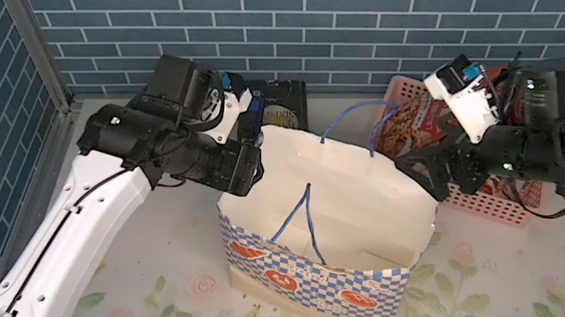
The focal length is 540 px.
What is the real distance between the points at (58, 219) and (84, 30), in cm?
78.3
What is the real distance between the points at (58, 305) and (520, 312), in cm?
76.1
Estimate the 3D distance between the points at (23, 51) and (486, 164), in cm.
96.7
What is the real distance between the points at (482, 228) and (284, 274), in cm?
44.6
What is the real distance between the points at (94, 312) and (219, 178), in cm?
42.1
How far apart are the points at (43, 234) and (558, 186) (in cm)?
47.1
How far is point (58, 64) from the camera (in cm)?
119.6
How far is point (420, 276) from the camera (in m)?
0.959
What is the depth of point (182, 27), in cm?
113.9
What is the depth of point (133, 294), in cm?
93.2
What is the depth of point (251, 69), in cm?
122.5
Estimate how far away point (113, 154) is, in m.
0.505
